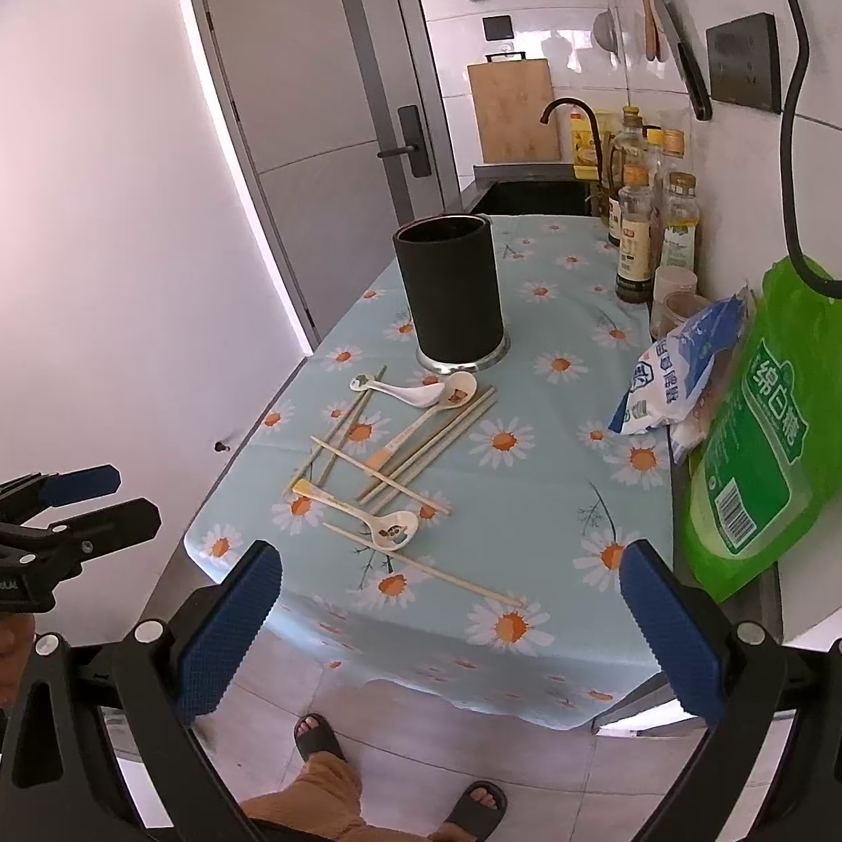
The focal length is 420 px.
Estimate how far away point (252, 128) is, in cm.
124.2
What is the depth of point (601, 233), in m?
0.740
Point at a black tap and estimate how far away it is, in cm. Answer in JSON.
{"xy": [555, 102], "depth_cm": 84.0}
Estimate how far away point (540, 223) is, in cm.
81.8
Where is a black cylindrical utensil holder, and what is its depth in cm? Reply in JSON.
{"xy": [445, 252], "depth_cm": 39.0}
